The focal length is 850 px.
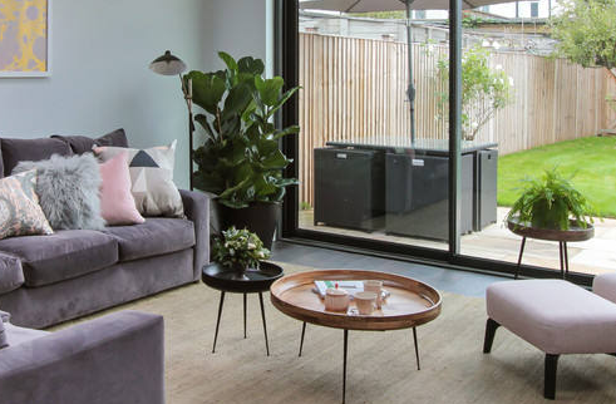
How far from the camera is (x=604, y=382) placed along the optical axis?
13.0 feet

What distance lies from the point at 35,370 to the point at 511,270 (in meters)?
4.17

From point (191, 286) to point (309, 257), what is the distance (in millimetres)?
1152

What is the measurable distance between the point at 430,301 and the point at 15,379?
2.05 meters

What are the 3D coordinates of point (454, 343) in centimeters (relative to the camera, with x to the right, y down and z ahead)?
(73, 71, 443)

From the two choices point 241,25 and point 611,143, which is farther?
point 241,25

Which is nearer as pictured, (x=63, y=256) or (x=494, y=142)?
(x=63, y=256)

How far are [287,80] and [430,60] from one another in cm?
118

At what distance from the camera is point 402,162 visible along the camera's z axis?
634 centimetres

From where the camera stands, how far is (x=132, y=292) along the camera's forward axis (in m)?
4.88

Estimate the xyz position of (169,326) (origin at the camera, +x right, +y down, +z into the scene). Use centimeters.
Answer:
(-73, 66, 452)

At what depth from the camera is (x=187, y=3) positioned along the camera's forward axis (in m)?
6.52

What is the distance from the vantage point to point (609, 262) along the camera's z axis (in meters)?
5.60

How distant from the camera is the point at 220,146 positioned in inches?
237

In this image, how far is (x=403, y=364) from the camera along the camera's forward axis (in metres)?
4.10

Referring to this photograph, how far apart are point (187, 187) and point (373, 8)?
6.43 ft

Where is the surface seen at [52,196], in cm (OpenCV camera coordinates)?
(-142, -3, 466)

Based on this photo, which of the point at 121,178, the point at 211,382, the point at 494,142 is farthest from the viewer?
the point at 494,142

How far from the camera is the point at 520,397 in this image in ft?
12.3

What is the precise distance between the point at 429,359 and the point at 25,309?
1980mm

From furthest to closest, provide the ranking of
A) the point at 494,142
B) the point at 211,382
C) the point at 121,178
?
the point at 494,142, the point at 121,178, the point at 211,382

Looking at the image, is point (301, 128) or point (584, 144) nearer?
point (584, 144)

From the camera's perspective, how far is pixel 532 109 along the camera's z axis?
5.82m
